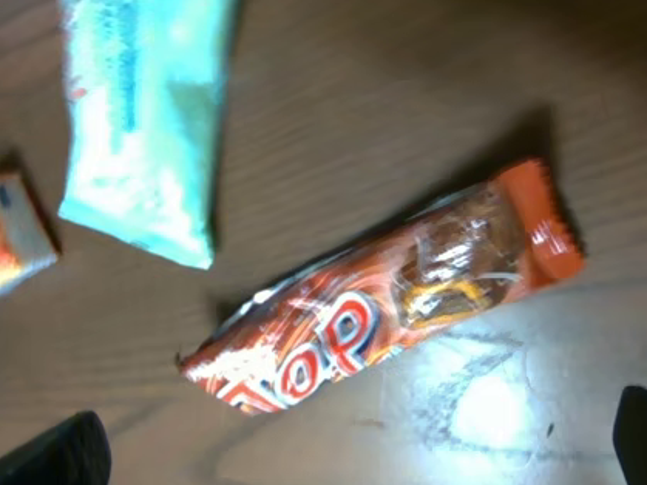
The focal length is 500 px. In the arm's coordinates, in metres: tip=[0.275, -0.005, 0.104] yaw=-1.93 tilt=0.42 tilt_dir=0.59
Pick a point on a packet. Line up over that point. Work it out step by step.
Packet: at (484, 249)
Where the gripper would land: (435, 312)
Offset right in the image ≈ 0.015 m
Offset up in the image ≈ 0.024 m
Image right, in the arm's axes = (cos(yaw), sin(yaw)) = (cos(-1.93), sin(-1.93)) = (-0.352, -0.936)
Image up, in the arm's axes = (-sin(yaw), cos(yaw)) = (0.936, -0.352)
Move = offset right × image right + offset up × image up = 0.015 × (-0.352, -0.936) + 0.024 × (0.936, -0.352) = (0.017, -0.022) m
Goal = tip + move = (0.275, -0.005) + (0.017, -0.022) = (0.292, -0.027) m
Distance to move = √(0.017² + (-0.022)²) = 0.028 m
Already lined up (within 0.02 m)? 0.028 ≥ 0.02, so no
